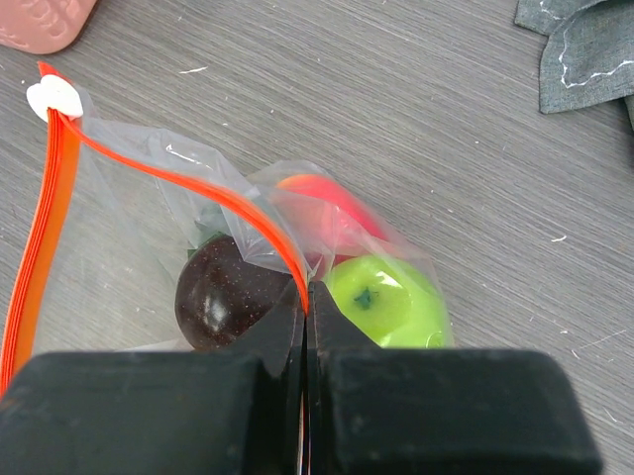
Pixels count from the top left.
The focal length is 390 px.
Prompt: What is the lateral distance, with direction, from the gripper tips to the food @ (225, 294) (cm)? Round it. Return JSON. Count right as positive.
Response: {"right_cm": -4}

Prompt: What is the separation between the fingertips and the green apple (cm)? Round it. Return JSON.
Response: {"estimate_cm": 7}

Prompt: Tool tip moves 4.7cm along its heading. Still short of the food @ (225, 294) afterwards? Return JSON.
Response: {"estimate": false}

